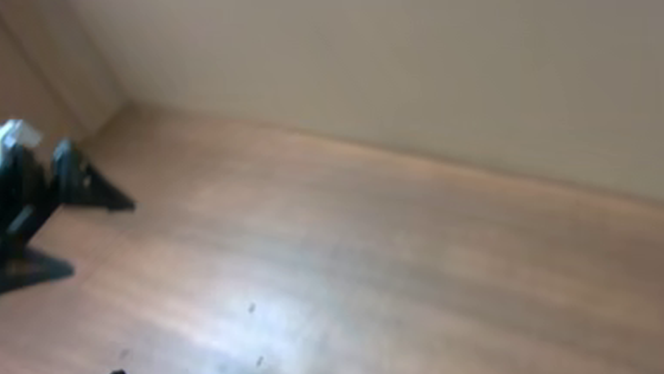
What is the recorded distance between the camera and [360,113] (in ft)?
2.80

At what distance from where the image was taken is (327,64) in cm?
81.1

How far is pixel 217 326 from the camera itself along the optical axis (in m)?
0.73

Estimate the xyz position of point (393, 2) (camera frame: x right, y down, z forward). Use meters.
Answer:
(0.075, -0.218, 0.669)

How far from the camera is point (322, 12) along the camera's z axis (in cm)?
74.2

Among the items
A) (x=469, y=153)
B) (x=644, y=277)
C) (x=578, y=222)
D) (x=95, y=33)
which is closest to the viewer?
(x=644, y=277)

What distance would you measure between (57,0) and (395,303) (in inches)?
30.64

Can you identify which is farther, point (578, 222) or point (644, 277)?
point (578, 222)

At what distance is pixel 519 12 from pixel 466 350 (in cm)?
37.4

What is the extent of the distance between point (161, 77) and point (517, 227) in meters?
0.70

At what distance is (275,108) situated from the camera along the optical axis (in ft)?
3.13

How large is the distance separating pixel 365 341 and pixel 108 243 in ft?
1.52

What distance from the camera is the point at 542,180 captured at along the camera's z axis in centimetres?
74.3

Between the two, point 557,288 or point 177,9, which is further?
point 177,9

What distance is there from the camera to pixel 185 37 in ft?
3.08

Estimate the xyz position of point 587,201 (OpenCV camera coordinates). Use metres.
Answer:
(0.335, 0.019, 0.698)

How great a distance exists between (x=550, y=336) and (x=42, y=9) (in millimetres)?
942

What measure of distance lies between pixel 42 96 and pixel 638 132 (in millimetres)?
950

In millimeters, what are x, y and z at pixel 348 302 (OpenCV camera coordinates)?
(23, 144, 700)

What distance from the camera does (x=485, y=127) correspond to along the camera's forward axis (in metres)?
0.73

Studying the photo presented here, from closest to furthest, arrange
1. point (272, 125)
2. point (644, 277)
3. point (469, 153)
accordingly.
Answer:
point (644, 277) < point (469, 153) < point (272, 125)

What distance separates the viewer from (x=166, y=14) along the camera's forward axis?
919 mm

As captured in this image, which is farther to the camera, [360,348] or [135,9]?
[135,9]
